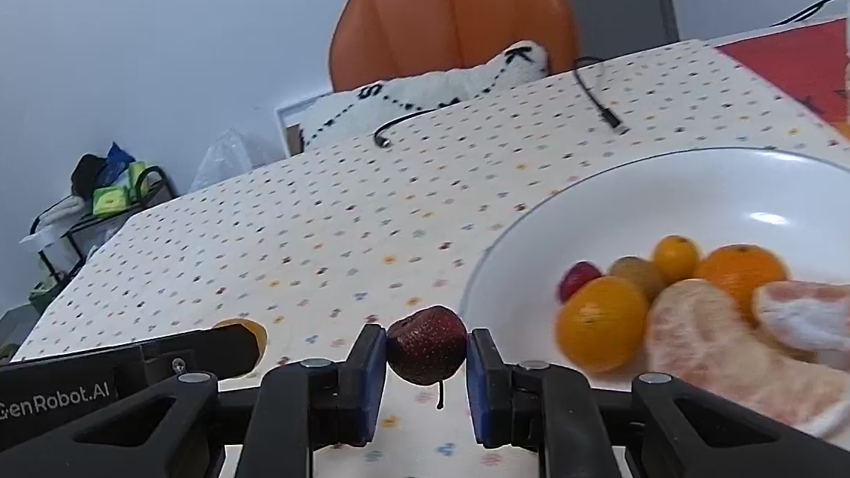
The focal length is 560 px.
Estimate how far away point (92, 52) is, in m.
1.707
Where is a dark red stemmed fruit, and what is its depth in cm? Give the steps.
Pixel: (424, 345)
Edges: (405, 379), (454, 313)
Apparent span = √((454 − 405)² + (379 − 313)²) = 82 px
True span ≈ 2.1 cm
Distance = focal length × true span ÷ apparent span = 560 × 2.1 ÷ 82 = 14.3 cm
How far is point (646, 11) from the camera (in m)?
1.685
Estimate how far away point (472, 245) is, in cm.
34.7
